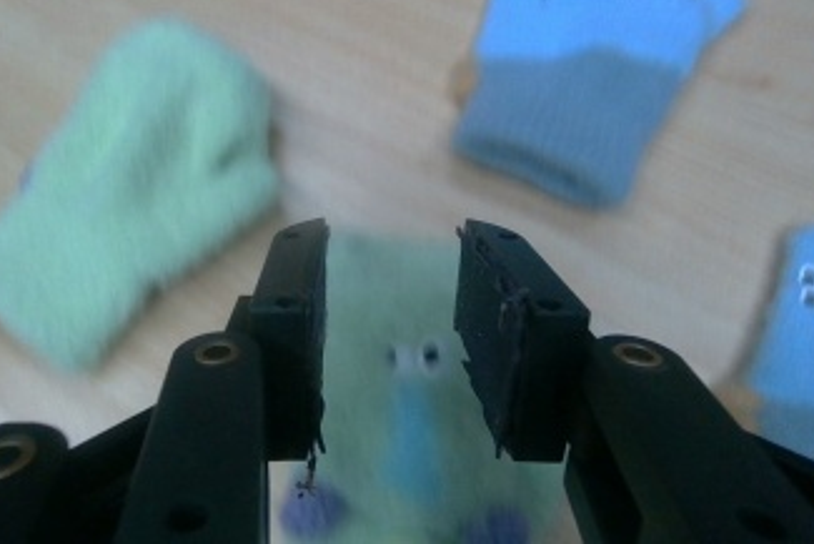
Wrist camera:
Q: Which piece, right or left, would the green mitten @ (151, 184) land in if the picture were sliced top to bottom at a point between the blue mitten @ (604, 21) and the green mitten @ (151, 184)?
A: left
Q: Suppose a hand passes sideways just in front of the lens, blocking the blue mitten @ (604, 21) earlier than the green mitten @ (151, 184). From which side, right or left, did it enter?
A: right
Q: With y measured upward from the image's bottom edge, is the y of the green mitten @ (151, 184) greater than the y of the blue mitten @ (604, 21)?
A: no
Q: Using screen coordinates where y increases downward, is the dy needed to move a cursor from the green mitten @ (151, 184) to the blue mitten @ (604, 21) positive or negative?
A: negative
